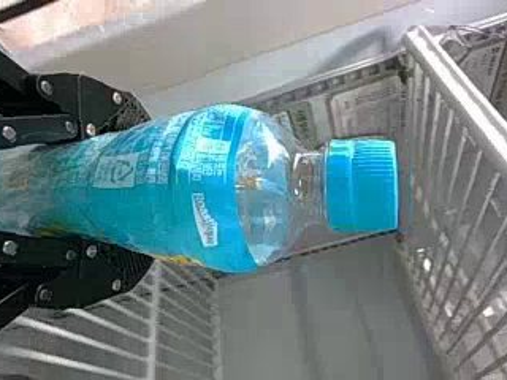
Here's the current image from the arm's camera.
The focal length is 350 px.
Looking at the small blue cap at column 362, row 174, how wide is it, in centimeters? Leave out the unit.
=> 2.2
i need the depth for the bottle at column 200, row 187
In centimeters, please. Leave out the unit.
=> 10.8
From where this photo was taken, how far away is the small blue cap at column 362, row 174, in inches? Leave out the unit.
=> 4.4
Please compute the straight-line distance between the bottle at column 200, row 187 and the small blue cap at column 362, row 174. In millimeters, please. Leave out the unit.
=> 52
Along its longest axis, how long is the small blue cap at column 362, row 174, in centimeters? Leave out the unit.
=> 3.1
